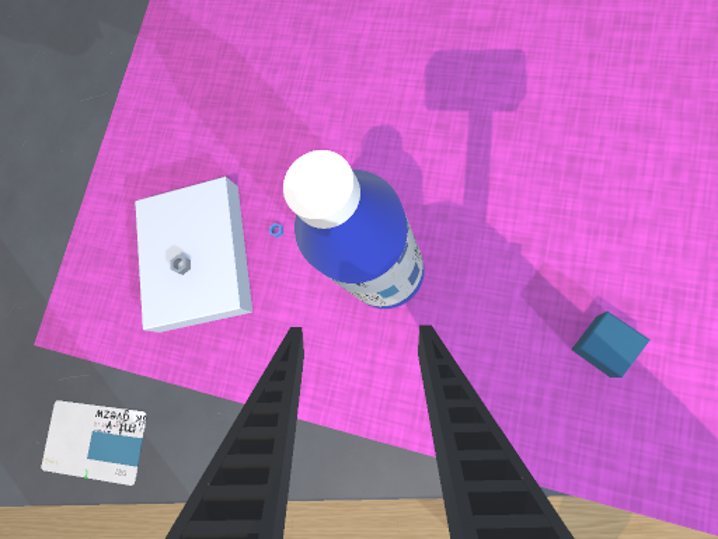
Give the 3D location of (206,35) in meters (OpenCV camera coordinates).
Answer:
(-0.139, -0.213, 0.443)

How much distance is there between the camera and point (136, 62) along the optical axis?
454mm

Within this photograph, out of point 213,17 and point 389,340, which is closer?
point 389,340

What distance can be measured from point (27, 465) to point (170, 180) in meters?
0.26

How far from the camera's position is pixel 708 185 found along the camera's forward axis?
1.062 feet

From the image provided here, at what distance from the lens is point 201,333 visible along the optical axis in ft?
1.25

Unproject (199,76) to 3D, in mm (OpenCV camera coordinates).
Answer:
(-143, -173, 435)

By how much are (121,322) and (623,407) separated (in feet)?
1.24

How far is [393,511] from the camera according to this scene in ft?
3.94

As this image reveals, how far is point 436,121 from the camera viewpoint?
0.38 meters

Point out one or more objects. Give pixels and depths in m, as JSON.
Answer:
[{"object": "card", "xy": [94, 442], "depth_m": 0.381}, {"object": "bottle", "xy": [354, 229], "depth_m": 0.216}, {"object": "nut", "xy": [272, 228], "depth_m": 0.383}, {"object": "box", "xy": [199, 239], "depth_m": 0.373}, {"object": "cube", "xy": [610, 344], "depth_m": 0.291}]

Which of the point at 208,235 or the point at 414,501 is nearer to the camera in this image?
the point at 208,235

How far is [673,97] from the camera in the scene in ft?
1.12

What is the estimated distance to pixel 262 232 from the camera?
38.8 centimetres

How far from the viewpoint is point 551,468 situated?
1.012 ft

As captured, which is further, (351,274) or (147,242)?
(147,242)

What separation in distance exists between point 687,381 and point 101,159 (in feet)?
1.60

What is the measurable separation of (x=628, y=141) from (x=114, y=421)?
1.436ft
